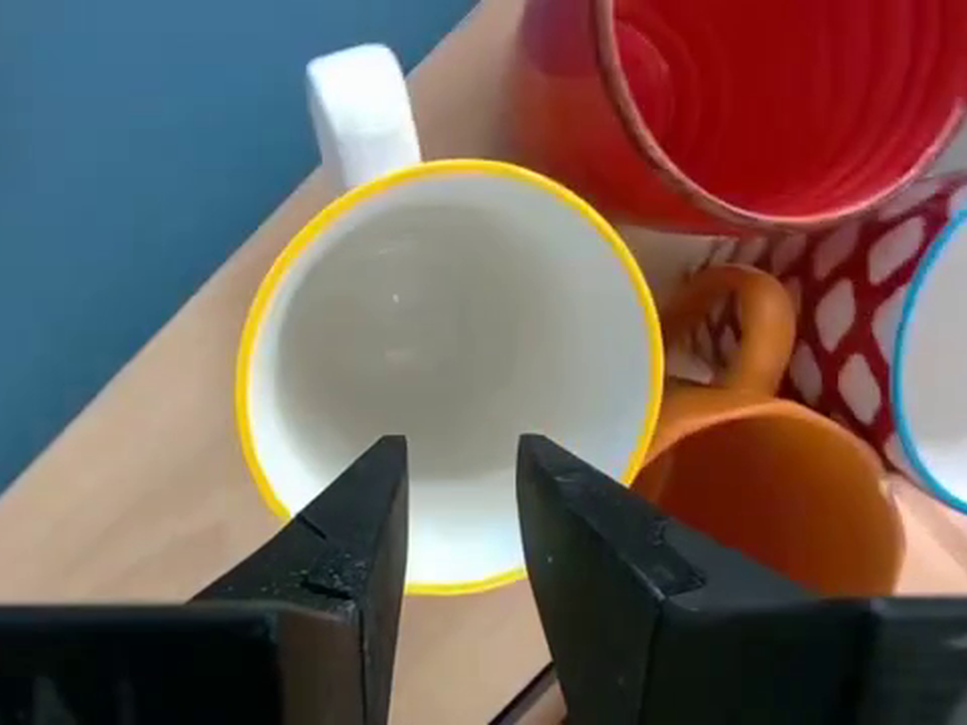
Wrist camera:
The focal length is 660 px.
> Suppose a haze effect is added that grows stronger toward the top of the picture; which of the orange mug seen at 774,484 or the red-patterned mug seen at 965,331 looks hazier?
the red-patterned mug
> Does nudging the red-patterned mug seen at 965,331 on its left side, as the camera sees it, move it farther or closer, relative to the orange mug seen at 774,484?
farther
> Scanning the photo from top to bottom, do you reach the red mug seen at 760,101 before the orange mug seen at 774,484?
yes
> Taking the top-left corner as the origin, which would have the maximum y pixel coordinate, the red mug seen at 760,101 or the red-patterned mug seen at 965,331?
the red-patterned mug
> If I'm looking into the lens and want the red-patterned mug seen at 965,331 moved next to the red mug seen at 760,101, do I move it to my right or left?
right
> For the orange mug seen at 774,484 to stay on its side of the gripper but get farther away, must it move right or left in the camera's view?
right
